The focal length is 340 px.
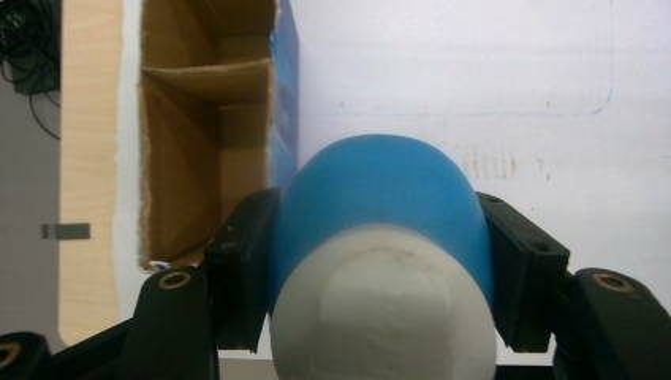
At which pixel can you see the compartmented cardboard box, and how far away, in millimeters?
[206, 127], 357 millimeters

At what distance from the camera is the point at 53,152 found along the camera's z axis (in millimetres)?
1120

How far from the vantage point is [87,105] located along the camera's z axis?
43.1 centimetres

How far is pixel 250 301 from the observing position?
76 mm

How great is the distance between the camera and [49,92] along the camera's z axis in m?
1.125

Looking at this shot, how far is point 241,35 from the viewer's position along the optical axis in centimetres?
39.6

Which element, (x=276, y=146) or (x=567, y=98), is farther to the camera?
(x=567, y=98)

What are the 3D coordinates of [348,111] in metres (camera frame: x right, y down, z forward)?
(0.018, -0.092, 0.402)

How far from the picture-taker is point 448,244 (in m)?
0.076

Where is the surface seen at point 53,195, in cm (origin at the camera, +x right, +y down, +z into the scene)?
(-92.1, 1.7, 111.3)

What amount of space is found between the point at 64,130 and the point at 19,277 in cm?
101.7

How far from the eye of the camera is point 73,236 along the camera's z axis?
42.7cm

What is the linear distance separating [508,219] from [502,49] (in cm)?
39.5

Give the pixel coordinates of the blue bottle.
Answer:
[380, 206]

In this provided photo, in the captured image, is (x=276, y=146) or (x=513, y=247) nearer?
(x=513, y=247)

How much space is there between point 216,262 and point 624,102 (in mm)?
514

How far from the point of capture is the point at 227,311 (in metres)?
0.075

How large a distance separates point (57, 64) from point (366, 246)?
4.725 feet
